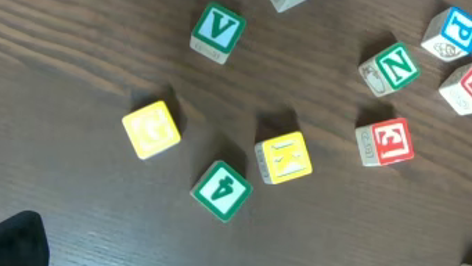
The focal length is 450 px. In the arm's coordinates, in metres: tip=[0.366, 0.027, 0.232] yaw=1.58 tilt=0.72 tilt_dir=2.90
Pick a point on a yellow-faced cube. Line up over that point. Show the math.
Yellow-faced cube: pixel (150, 125)
Spot straight below the gripper: (184, 202)
Gap right in the picture ≈ -0.027 m
Gap up in the picture ≈ 0.050 m
Picture right, in the arm's axes = (cos(yaw), sin(yaw)) = (cos(1.58), sin(1.58)) = (-0.009, 1.000)
Picture up, in the arm's axes = (-sin(yaw), cos(yaw)) = (-1.000, -0.009)
Move = gap right × picture right + gap up × picture up = -0.027 × (-0.009, 1.000) + 0.050 × (-1.000, -0.009) = (-0.050, -0.027) m
Target = tip + move = (0.366, 0.027) + (-0.050, -0.027) = (0.316, 0.000) m
Distance to move = √((-0.050)² + (-0.027)²) = 0.057 m
Lined up before the move (within 0.02 m)? 0.057 ≥ 0.02, so no
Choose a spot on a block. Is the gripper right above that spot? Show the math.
Block: pixel (220, 190)
Spot straight below the gripper: (184, 202)
Gap right in the picture ≈ 0.022 m
Gap up in the picture ≈ 0.009 m
Picture right, in the arm's axes = (cos(yaw), sin(yaw)) = (cos(1.58), sin(1.58)) = (-0.009, 1.000)
Picture up, in the arm's axes = (-sin(yaw), cos(yaw)) = (-1.000, -0.009)
Move = gap right × picture right + gap up × picture up = 0.022 × (-0.009, 1.000) + 0.009 × (-1.000, -0.009) = (-0.009, 0.022) m
Target = tip + move = (0.366, 0.027) + (-0.009, 0.022) = (0.357, 0.049) m
Distance to move = √((-0.009)² + 0.022²) = 0.024 m
Lined up (within 0.02 m)? 0.024 ≥ 0.02, so no
